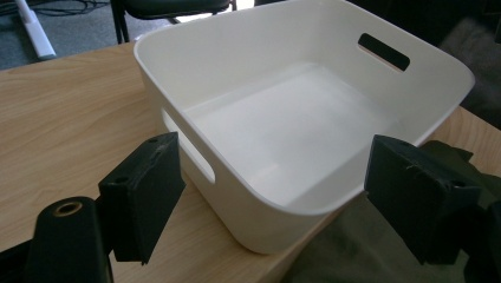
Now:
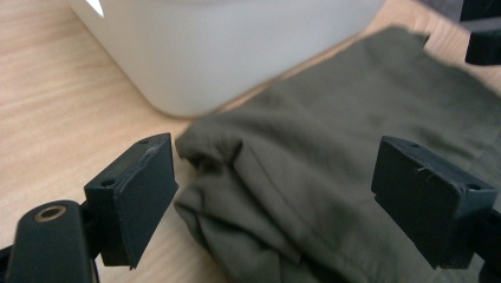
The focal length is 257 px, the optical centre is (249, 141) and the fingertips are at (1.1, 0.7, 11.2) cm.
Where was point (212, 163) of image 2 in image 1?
out of view
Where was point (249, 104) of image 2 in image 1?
[327, 246]
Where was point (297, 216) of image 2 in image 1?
out of view
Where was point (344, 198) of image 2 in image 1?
out of view
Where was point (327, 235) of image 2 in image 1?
out of view
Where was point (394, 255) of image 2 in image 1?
out of view
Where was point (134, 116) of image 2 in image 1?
[220, 249]
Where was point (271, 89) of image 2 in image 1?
[341, 225]
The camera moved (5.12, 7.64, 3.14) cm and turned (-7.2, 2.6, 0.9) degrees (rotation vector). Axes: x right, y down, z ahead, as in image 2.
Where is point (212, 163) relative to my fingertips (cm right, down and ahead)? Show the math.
Same point in image 1: out of view, so can't triangulate
Depth ≈ 12.5 cm
Right of the camera = (x - centre x) × depth / focal length = (212 - 249) × 12.5 / 257 = -1.8 cm
Down from the camera = (y - centre y) × depth / focal length = (163 - 141) × 12.5 / 257 = 1.1 cm
From the fingertips = (right, down, depth) - fingertips = (-1.8, 1.1, 12.5) - (1.1, 0.7, 11.2) = (-2.9, 0.4, 1.3) cm
If I closed now, would that point be between the fingertips? maybe
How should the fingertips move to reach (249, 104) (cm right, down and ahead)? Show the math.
Same point in image 1: (327, 246)
Lens distortion: small
Without the rotation = (327, 246) rotated by (7.2, -2.6, -0.9) degrees = (313, 208)
Shift in y = 208 - 104 = 104 px
Pixels from centre = 208 - 141 = 67 px
Depth = (focal length × move down - pixels from centre × move ahead) / shift = (257 × 7.64 - 67 × 3.14) / 104 = (1963.48 - 210.38) / 104 = 1753.1 / 104 = 16.9 cm
Right of the camera = (x - centre x) × depth / focal length = (249 - 249) × 16.9 / 257 = 0.0 cm
Down from the camera = (y - centre y) × depth / focal length = (104 - 141) × 16.9 / 257 = -2.4 cm
From the fingertips = (right, down, depth) - fingertips = (0.0, -2.4, 16.9) - (1.1, 0.7, 11.2) = (-1.1, -3.1, 5.7) cm
If I closed now, would that point be between the fingertips? no
